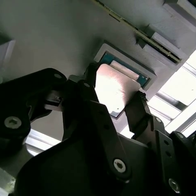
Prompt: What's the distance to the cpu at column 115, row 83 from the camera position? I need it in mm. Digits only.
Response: 143

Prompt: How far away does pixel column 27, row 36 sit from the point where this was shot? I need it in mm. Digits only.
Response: 142

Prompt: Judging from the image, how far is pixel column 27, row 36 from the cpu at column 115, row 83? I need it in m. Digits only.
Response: 0.088

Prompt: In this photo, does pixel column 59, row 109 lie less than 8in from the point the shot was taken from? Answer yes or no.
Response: Yes.

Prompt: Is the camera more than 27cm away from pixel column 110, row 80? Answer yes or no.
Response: No.

